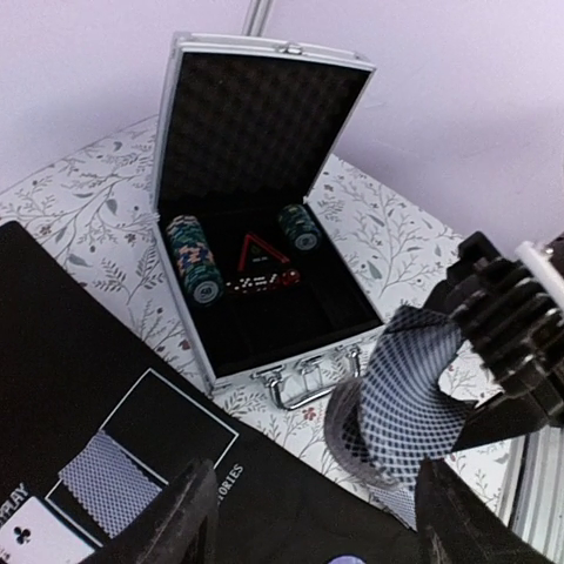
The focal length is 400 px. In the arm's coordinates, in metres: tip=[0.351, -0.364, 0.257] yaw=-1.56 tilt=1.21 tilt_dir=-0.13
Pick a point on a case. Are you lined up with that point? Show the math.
Case: pixel (255, 111)
Where the gripper would land if lowered straight down: (213, 538)
Error right in the picture: about -0.036 m (as if seen from straight overhead; perspective puts the point's pixel right of the landing spot)
Error up in the picture: about 0.350 m
Picture right, in the arm's axes = (cos(yaw), sin(yaw)) = (cos(-1.56), sin(-1.56)) = (0.011, -1.000)
Picture up, in the arm's axes = (-sin(yaw), cos(yaw)) = (1.000, 0.011)
Move = error right * picture right + error up * picture up = -0.036 * (0.011, -1.000) + 0.350 * (1.000, 0.011) = (0.350, 0.040) m
Target = tip + move = (0.351, -0.364) + (0.350, 0.040) = (0.701, -0.324) m
Distance to move = sqrt(0.350^2 + 0.040^2) = 0.352 m
Lined up (within 0.02 m)? 0.352 >= 0.02, so no
